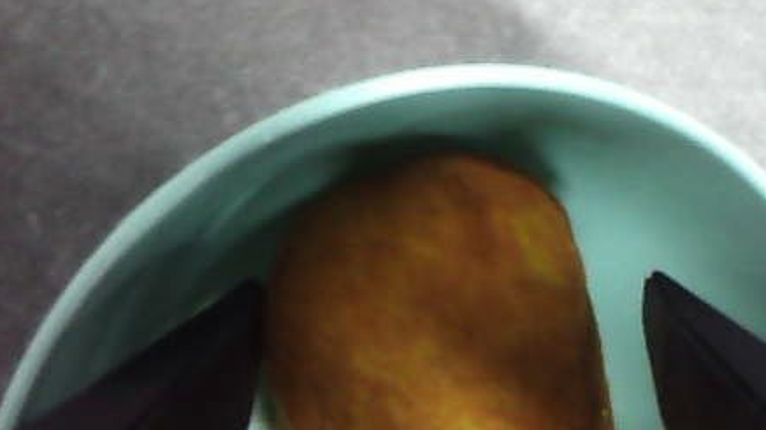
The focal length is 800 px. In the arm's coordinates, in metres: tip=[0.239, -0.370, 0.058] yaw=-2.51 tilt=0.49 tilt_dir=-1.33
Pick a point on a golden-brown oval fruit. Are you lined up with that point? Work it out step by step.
Golden-brown oval fruit: pixel (434, 344)
Going straight down, the gripper lands at: (464, 299)
Offset right in the picture: about -0.007 m
Offset up in the picture: about -0.003 m
Picture right, in the arm's axes = (cos(yaw), sin(yaw)) = (cos(-2.51), sin(-2.51)) = (-0.807, -0.590)
Picture up, in the arm's axes = (-sin(yaw), cos(yaw)) = (0.590, -0.807)
Move = offset right * picture right + offset up * picture up = -0.007 * (-0.807, -0.590) + (-0.003) * (0.590, -0.807) = (0.004, 0.007) m
Target = tip + move = (0.239, -0.370) + (0.004, 0.007) = (0.243, -0.363) m
Length of the move = sqrt(0.004^2 + 0.007^2) = 0.008 m
Lined up (within 0.02 m)? 0.008 < 0.02, so yes
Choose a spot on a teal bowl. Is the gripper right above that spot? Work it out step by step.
Teal bowl: pixel (657, 193)
Going straight down, the gripper lands at: (464, 299)
Offset right in the picture: about 0.031 m
Offset up in the picture: about 0.016 m
Picture right, in the arm's axes = (cos(yaw), sin(yaw)) = (cos(-2.51), sin(-2.51)) = (-0.807, -0.590)
Picture up, in the arm's axes = (-sin(yaw), cos(yaw)) = (0.590, -0.807)
Move = offset right * picture right + offset up * picture up = 0.031 * (-0.807, -0.590) + 0.016 * (0.590, -0.807) = (-0.016, -0.031) m
Target = tip + move = (0.239, -0.370) + (-0.016, -0.031) = (0.223, -0.401) m
Length of the move = sqrt((-0.016)^2 + (-0.031)^2) = 0.035 m
Lined up (within 0.02 m)? 0.035 >= 0.02, so no
